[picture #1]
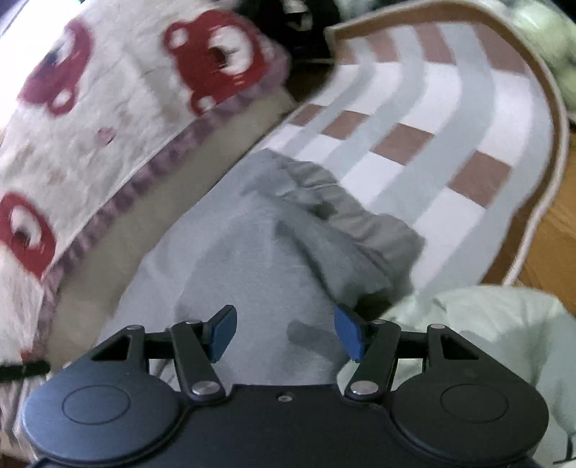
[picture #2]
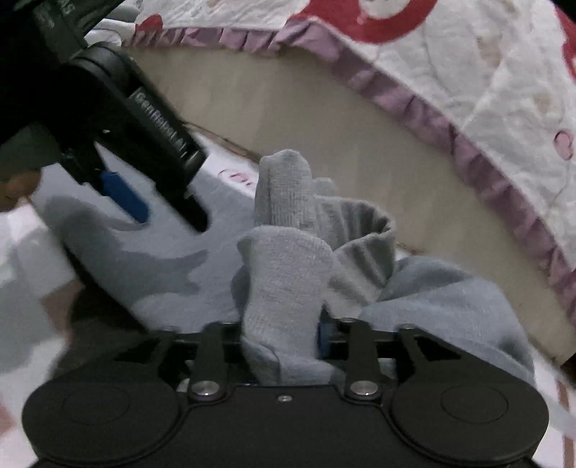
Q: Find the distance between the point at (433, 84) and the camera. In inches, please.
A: 10.1in.
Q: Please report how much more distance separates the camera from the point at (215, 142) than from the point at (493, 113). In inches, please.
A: 9.6in.
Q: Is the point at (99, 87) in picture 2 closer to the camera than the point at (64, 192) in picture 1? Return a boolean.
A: True
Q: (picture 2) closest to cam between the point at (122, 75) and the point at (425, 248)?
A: The point at (122, 75).
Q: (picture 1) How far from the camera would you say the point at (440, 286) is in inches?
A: 8.3in.
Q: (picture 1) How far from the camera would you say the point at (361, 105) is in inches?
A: 15.9in.
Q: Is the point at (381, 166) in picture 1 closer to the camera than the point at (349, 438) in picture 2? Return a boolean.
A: False
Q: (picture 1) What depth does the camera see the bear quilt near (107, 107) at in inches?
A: 14.8in.
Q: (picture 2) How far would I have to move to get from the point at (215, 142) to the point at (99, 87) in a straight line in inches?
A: 16.6in.
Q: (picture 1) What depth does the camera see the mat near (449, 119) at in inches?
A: 10.8in.
